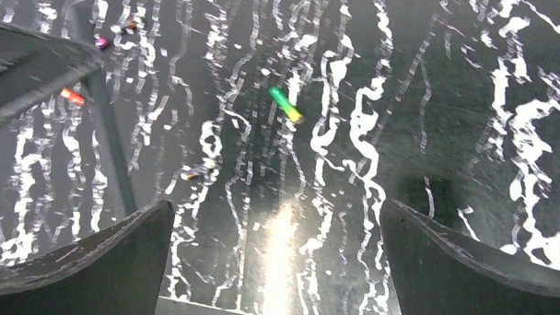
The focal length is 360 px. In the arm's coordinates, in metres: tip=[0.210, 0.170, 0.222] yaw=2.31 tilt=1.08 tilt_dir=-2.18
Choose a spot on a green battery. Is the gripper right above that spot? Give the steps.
Green battery: at (285, 105)
Going straight down, the gripper lands at: (366, 216)
Gap right in the picture: about -0.075 m
Gap up in the picture: about 0.114 m
Picture right, in the arm's axes = (cos(yaw), sin(yaw)) = (cos(2.31), sin(2.31)) = (-0.674, 0.739)
Picture up, in the arm's axes = (-sin(yaw), cos(yaw)) = (-0.739, -0.674)
Move = gap right * picture right + gap up * picture up = -0.075 * (-0.674, 0.739) + 0.114 * (-0.739, -0.674) = (-0.034, -0.132) m
Goal = tip + move = (0.210, 0.170) + (-0.034, -0.132) = (0.176, 0.038) m
Distance to move = sqrt((-0.034)^2 + (-0.132)^2) = 0.136 m
Lined up (within 0.02 m)? 0.136 >= 0.02, so no
